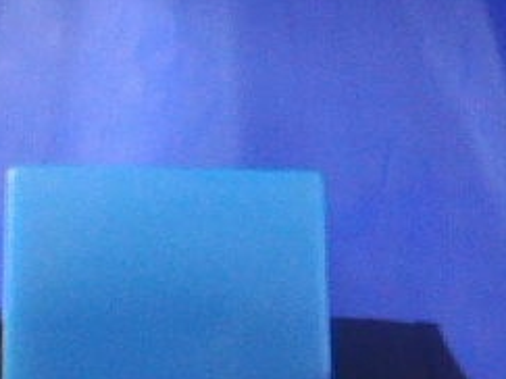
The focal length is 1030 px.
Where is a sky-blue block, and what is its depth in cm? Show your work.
Pixel: (167, 355)
Edges: (5, 333), (327, 333)
Size in the image = 327 - 5 = 322 px
Real size ≈ 3.3 cm
Distance = focal length · real size / size in the image = 1030 · 3.3 / 322 = 10.6 cm
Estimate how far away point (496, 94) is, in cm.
55.5
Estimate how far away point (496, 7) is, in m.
0.591
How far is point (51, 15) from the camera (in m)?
0.549
